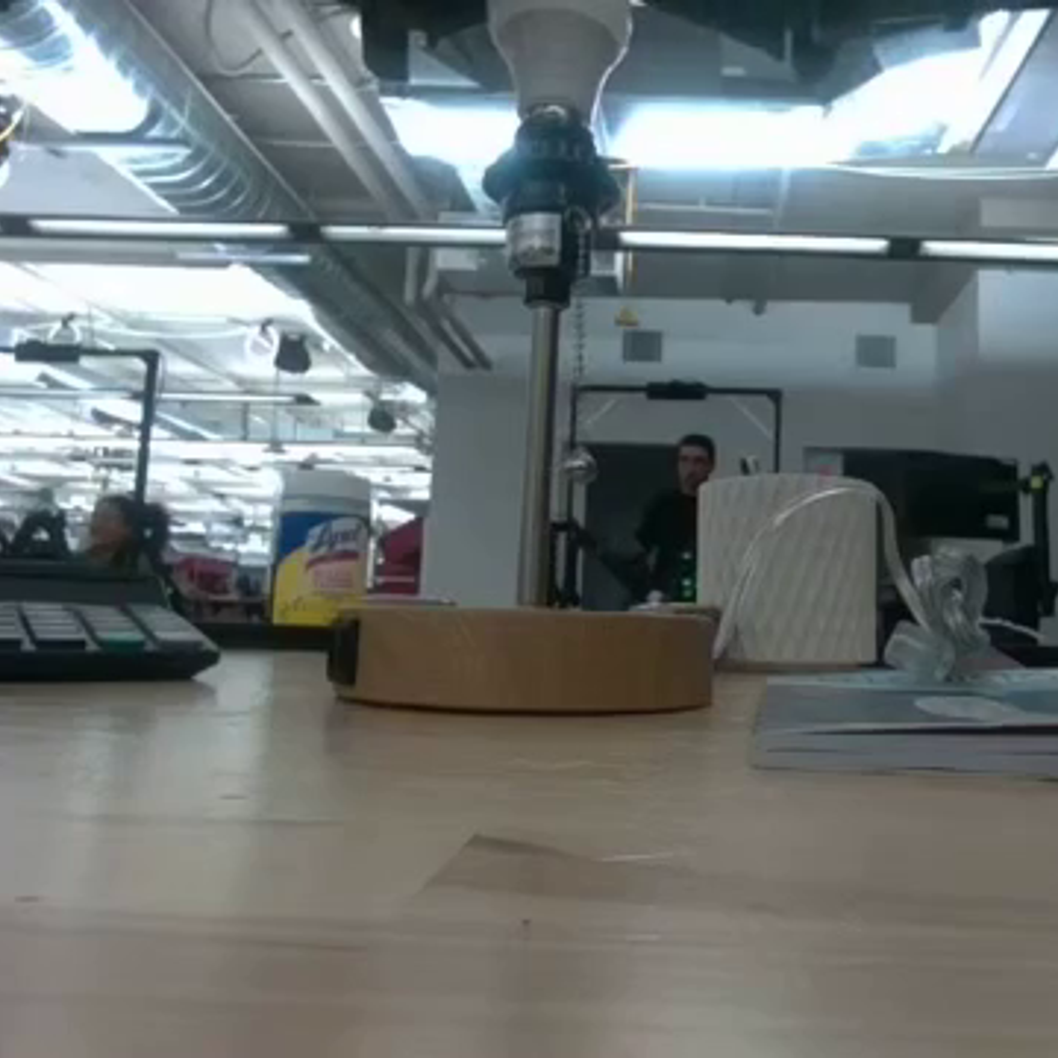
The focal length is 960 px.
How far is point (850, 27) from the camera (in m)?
0.406
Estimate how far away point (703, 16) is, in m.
0.416
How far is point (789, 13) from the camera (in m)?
0.424
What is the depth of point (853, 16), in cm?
39.3
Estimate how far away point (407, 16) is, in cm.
42.0
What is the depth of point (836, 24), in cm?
44.8
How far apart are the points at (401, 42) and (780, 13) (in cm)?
16.9
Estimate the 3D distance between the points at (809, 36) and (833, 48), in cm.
3.5
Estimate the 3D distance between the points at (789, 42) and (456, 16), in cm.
16.8
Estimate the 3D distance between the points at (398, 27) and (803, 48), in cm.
19.8
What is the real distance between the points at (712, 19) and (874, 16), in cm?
7.0
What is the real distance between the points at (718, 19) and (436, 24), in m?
0.121
